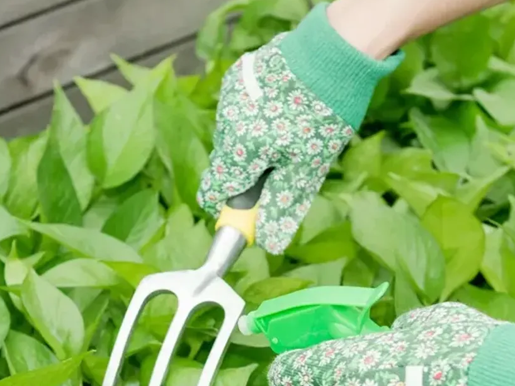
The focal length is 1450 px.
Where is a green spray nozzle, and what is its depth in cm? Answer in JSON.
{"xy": [314, 316], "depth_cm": 86.1}
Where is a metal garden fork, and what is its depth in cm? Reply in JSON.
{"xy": [189, 303], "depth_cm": 90.8}
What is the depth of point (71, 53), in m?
1.362
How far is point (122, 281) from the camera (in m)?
0.975
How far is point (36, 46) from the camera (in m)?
1.333
